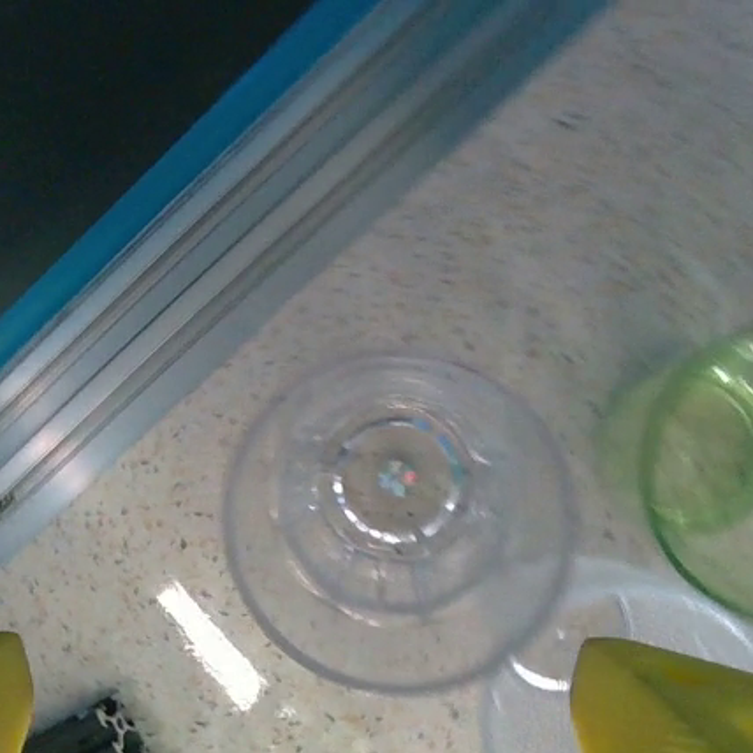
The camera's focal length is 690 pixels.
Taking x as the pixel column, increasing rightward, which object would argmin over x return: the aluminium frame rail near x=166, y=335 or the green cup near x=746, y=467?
the aluminium frame rail
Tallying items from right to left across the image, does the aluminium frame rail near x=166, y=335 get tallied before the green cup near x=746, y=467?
no
